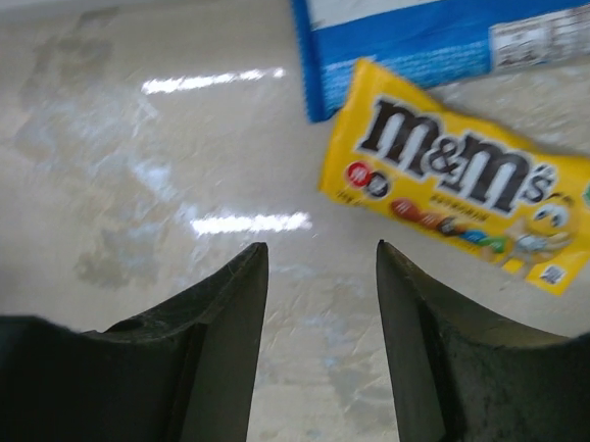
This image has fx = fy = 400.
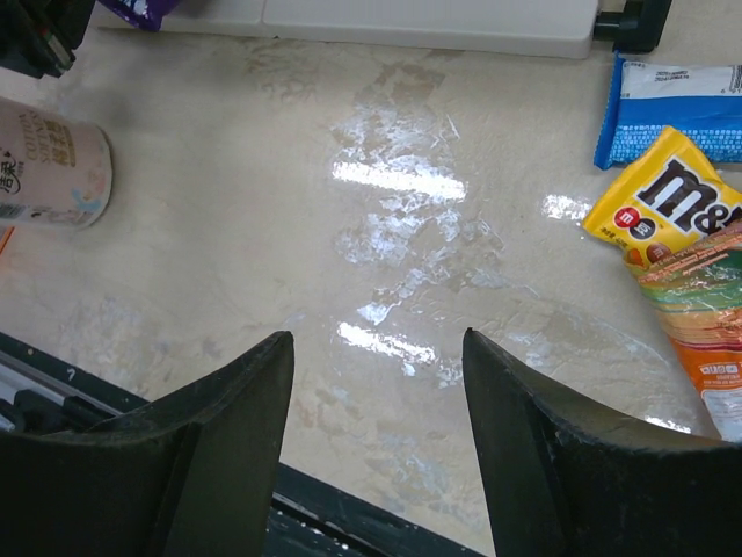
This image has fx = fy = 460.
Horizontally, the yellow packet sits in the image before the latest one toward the right.
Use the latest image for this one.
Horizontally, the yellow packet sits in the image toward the right.
